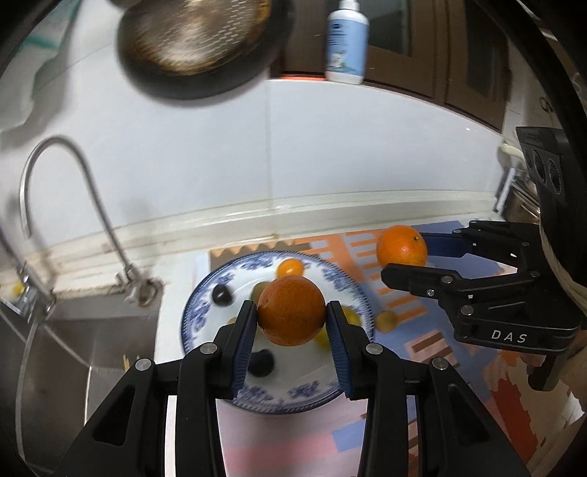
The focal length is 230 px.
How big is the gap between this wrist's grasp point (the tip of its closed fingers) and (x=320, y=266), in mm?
177

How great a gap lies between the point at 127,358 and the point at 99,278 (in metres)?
0.17

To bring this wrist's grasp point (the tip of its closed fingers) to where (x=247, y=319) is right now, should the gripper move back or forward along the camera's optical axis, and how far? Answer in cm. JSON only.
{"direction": "back", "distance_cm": 3.0}

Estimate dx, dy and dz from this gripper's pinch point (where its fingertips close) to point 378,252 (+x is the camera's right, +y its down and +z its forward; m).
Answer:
(0.064, -0.033, 0.025)

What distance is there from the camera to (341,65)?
240mm

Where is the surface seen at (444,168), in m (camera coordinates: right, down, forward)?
(0.332, -0.176, 0.382)

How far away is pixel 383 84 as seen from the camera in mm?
312

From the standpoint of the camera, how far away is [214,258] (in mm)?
323

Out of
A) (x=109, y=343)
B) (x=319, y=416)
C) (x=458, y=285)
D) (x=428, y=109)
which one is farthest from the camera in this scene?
(x=428, y=109)

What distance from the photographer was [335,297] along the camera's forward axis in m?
0.27

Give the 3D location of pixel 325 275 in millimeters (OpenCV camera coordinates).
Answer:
(46, 34, 294)

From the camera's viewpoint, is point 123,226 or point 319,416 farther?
point 123,226

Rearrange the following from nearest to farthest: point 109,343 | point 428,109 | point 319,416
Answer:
1. point 319,416
2. point 109,343
3. point 428,109

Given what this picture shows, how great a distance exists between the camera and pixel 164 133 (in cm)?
23.7

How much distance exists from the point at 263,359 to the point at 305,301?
4.43 inches

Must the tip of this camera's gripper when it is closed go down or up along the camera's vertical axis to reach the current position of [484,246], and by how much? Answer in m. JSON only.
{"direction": "up", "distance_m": 0.037}

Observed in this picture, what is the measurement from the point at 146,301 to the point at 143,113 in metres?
0.27

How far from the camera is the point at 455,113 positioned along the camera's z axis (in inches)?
11.87

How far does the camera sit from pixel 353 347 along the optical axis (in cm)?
8.0

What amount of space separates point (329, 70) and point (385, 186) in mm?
228

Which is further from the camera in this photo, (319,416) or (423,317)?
(423,317)

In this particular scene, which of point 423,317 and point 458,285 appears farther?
point 423,317

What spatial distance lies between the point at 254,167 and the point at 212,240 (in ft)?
0.44

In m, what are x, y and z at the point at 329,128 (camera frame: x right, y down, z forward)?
(0.056, -0.175, 0.292)

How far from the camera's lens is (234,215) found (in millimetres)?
342

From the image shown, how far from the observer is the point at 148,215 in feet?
1.00

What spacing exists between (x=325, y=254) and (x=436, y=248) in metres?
0.20
